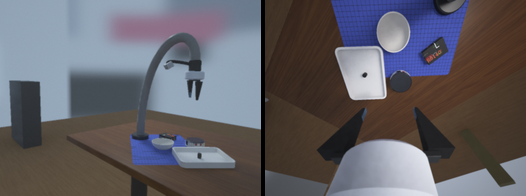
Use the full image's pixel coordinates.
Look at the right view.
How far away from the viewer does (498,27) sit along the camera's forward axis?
294 millimetres

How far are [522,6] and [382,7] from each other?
0.417m

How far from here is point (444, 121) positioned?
1.675m

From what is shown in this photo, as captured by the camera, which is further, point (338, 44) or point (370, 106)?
point (370, 106)

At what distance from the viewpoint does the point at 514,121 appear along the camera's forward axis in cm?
175.2

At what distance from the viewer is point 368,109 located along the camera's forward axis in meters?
0.452

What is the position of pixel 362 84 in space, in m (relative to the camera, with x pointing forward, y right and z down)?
(0.377, -0.139, -0.055)

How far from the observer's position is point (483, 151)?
1461 millimetres

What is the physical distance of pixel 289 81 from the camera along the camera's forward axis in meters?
0.362

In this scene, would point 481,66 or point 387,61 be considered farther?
point 481,66

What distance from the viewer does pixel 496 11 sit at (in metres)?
0.273

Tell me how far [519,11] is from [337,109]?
0.754 meters

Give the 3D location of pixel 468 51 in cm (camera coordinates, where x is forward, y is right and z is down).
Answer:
(32.8, 26.6, -16.9)

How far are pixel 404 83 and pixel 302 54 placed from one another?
1.226ft

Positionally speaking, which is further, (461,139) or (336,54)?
(461,139)

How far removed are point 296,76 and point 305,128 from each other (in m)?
1.912

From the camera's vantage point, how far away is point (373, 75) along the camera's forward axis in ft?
1.176
